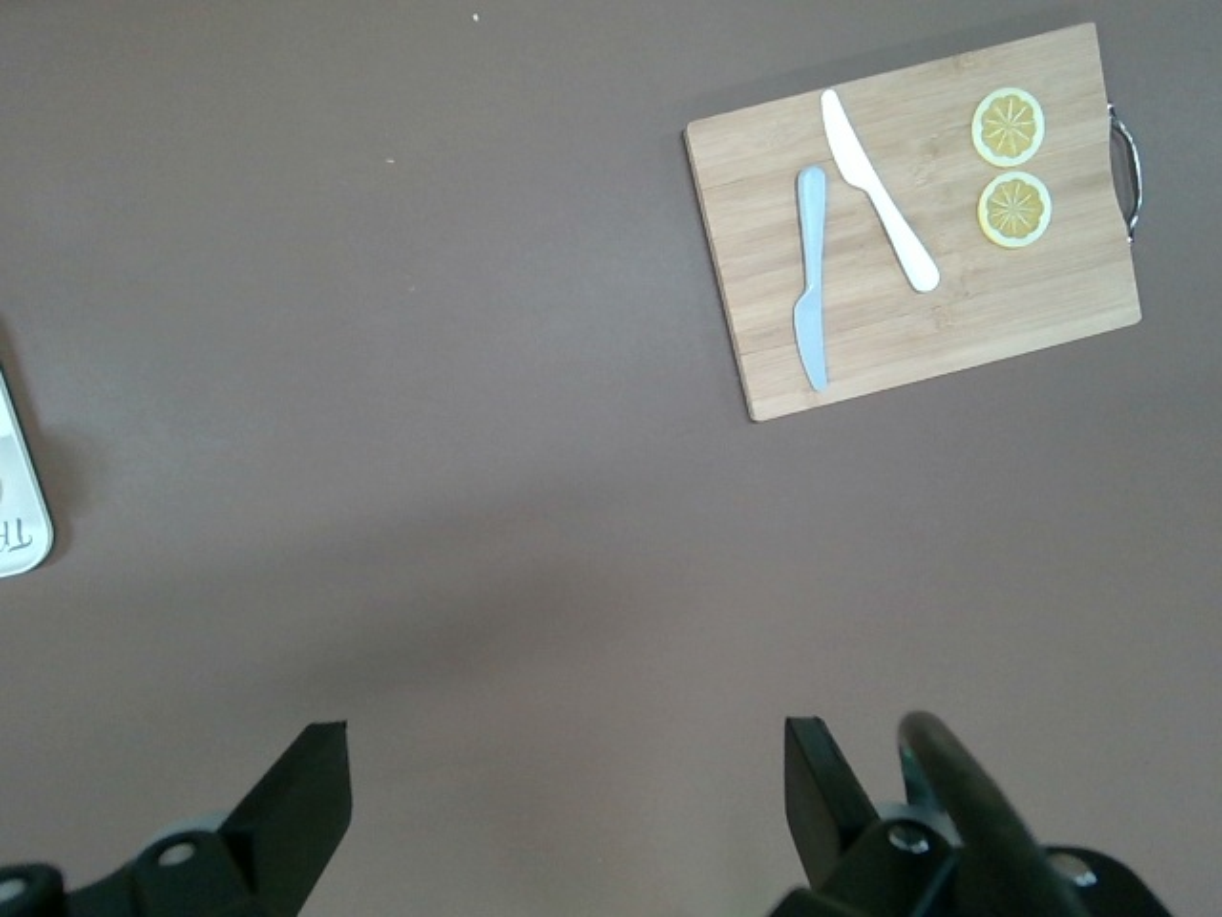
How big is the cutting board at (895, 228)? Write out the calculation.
Physical span ≈ 32.6 cm
Edges: (718, 273), (1109, 175)
Apparent span = √((1109 − 718)² + (273 − 175)²) = 403 px
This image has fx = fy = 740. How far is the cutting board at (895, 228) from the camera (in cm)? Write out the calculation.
Distance from the camera = focal length × physical span / apparent span = 740 × 32.6 / 403 = 59.9 cm
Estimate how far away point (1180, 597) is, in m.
0.643
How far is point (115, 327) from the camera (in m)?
0.581
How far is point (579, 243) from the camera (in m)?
0.588
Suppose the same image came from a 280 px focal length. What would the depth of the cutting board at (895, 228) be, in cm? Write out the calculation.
Distance from the camera = focal length × physical span / apparent span = 280 × 32.6 / 403 = 22.7 cm
